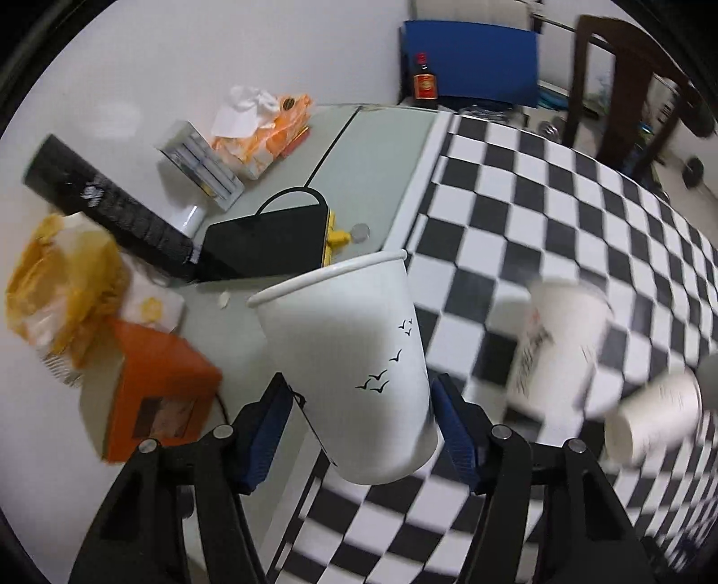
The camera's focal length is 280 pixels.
1. Give an estimate of the distance between the surface at (431, 248) and the surface at (319, 236). Give it in millimetres. Return JSON.
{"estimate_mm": 111}
2. Given 50 mm, is the surface at (294, 293) nearer the camera than that? Return JSON.
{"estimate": false}
3. Point to the checkered cloth, then give the depth in millimetres. Return JSON.
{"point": [561, 224], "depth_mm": 232}
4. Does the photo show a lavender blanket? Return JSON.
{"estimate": false}
